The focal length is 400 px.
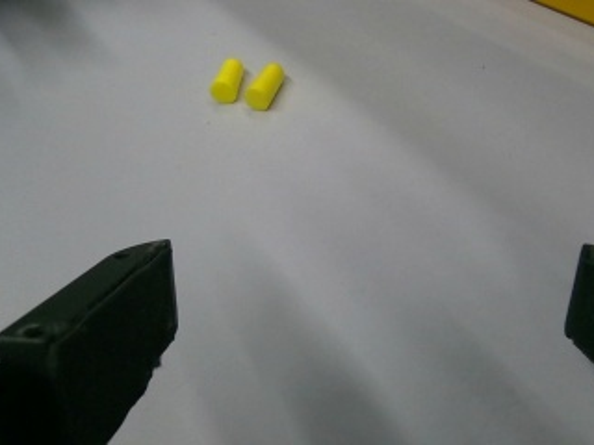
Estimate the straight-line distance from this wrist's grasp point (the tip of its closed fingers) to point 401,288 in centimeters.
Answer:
3.1

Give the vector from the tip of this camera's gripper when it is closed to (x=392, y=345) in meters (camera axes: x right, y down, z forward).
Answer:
(0.012, 0.032, 0.012)

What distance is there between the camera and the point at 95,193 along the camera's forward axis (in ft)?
0.608

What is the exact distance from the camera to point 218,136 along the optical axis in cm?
19.0

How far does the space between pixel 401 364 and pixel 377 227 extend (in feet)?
0.162

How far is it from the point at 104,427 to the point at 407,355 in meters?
0.085

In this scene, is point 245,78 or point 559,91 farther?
point 245,78

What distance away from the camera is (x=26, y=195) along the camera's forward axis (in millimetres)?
194

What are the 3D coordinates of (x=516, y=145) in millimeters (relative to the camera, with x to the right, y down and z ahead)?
(88, -31, 153)

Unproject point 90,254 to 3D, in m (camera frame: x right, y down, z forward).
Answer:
(-0.082, 0.013, 0.167)

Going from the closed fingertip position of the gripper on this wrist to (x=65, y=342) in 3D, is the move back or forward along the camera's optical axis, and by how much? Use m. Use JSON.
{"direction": "back", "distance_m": 0.056}

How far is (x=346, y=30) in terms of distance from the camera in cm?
21.5

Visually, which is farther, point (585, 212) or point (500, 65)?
point (500, 65)

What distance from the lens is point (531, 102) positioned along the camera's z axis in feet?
0.538

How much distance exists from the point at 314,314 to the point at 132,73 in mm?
178

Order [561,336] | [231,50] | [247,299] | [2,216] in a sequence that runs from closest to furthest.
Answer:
[561,336] → [247,299] → [2,216] → [231,50]

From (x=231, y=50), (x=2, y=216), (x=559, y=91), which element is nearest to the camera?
(x=559, y=91)

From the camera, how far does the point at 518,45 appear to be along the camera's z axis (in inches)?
7.25

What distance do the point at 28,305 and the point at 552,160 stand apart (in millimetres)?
206

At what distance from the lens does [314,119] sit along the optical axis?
183mm

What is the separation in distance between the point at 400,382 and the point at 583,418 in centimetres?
4.9

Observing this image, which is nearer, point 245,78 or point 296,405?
point 296,405

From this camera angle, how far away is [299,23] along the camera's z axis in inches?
8.94

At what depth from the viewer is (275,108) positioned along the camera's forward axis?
0.632 ft

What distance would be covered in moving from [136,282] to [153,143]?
141 millimetres

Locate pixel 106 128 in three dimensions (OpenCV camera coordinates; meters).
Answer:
(-0.094, -0.047, 0.209)

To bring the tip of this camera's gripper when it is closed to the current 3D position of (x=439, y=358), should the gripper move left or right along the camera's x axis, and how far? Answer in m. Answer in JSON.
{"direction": "right", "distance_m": 0.024}
